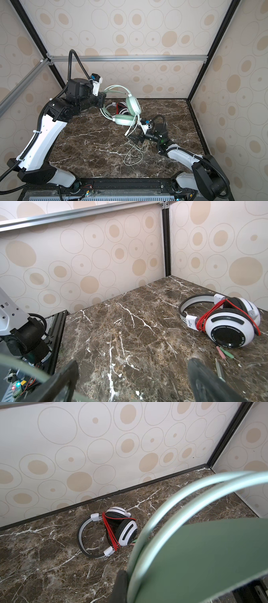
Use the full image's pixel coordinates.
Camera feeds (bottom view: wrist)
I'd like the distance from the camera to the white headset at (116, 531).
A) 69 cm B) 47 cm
B
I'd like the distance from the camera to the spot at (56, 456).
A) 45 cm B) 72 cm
A
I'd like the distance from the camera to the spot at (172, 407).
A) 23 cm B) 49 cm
B
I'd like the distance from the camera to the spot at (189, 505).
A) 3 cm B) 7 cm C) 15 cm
B
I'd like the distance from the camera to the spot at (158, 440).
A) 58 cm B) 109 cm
A
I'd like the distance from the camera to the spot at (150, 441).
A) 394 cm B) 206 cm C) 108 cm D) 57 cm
D
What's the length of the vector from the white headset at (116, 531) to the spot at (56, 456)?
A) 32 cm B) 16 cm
A
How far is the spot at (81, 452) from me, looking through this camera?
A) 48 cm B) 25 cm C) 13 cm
A
